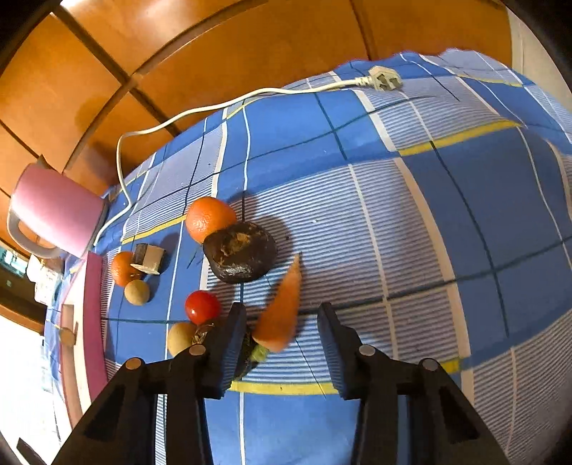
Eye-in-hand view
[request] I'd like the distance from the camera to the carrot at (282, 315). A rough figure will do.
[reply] 5 in
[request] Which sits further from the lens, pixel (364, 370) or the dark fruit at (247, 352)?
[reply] the dark fruit at (247, 352)
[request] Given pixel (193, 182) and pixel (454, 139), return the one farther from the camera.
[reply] pixel (193, 182)
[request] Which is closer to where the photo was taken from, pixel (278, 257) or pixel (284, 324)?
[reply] pixel (284, 324)
